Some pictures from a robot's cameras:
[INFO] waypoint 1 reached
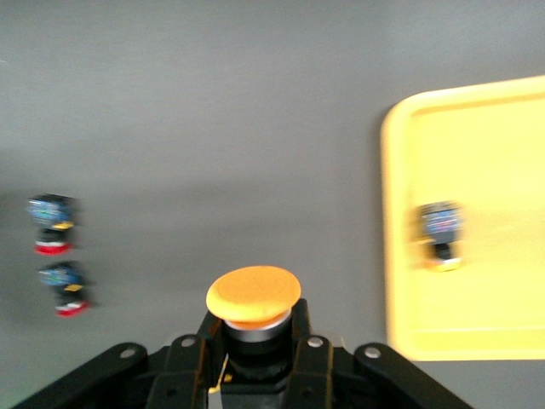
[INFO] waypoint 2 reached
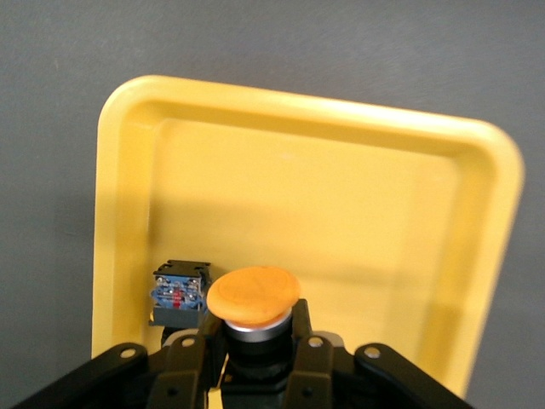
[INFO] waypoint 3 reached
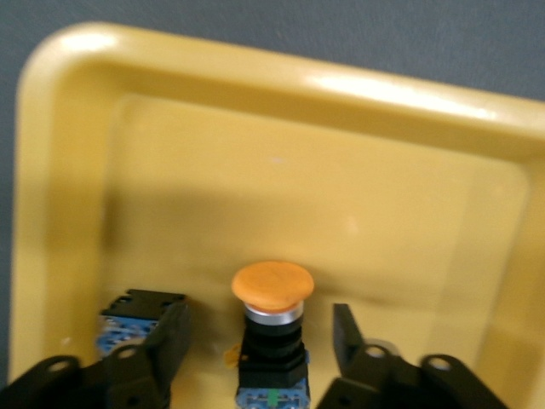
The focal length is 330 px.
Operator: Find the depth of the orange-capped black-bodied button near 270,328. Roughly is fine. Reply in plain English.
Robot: Maybe 149 millimetres.
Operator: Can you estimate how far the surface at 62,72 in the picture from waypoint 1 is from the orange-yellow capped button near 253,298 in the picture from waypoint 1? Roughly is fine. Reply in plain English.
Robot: Roughly 417 millimetres.
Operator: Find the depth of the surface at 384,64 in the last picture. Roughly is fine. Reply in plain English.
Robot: Close to 164 millimetres.
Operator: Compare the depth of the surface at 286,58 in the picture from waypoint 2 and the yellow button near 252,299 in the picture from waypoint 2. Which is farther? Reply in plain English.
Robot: The surface at 286,58 in the picture from waypoint 2 is the farther one.
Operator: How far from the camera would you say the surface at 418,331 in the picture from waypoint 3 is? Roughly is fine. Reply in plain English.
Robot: Somewhere near 186 millimetres.
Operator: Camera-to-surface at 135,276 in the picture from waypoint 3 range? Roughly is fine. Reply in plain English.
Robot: Maybe 184 millimetres.
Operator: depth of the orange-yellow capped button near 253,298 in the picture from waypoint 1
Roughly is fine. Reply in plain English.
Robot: That's 131 millimetres.
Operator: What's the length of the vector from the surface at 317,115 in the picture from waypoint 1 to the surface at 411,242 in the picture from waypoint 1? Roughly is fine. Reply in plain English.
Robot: Just about 192 millimetres.
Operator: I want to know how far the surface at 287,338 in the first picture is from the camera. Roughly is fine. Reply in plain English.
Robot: 133 millimetres, roughly.
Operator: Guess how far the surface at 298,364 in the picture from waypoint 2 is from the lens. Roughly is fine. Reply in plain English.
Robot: About 102 millimetres from the camera.
